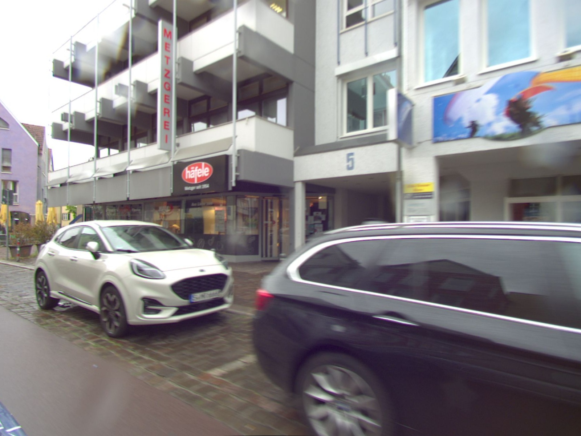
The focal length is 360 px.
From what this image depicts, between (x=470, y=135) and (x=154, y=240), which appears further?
(x=470, y=135)

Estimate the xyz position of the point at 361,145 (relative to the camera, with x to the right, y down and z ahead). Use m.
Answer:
(2.04, -2.05, 10.62)

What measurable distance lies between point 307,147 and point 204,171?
136 inches

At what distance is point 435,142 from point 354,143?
10.0 ft

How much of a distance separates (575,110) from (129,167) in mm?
12999

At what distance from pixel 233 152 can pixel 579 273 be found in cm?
854

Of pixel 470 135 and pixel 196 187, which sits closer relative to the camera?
pixel 470 135

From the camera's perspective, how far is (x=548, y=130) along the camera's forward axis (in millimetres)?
6798

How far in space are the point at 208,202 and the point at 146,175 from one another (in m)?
2.62

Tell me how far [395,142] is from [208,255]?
6.75 metres

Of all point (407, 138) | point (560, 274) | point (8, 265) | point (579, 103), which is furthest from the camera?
point (8, 265)

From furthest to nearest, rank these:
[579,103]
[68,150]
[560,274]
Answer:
[68,150], [579,103], [560,274]

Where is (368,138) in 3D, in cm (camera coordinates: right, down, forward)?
(220, -222, 1047)

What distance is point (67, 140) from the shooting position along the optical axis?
65.7 ft

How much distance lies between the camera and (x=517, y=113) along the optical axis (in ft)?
23.4

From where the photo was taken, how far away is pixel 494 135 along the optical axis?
23.8ft

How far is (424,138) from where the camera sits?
26.4 feet

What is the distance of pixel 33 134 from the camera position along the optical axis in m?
39.6

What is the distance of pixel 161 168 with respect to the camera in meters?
12.3

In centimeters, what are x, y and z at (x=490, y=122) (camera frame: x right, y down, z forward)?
(389, -181, 728)

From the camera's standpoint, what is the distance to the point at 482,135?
291 inches

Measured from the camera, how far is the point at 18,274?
10.5 meters

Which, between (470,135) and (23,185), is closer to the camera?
(470,135)
